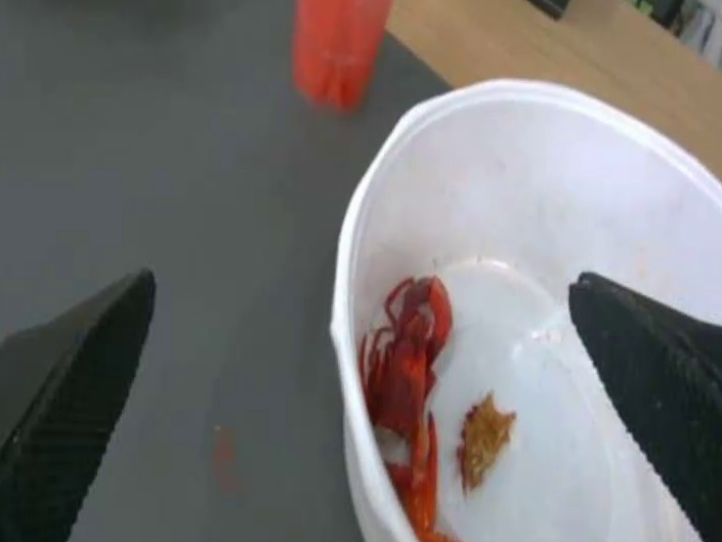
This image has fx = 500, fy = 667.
Measured from the camera, the point at 614,334 is 4 inches away.
The nearer to the camera, of the point at 293,66 and the point at 710,16, is the point at 293,66.
The z-distance from the camera to the point at 137,259 is 10 inches.
In the depth comparison of the point at 623,317 and the point at 310,223, the closer one is the point at 623,317.
The point at 709,206 has a depth from the camera of 11 inches.
The point at 293,66 and the point at 137,259 sit about 6 inches from each other.
Between the point at 709,206 and the point at 310,223, the distance is 8 inches.
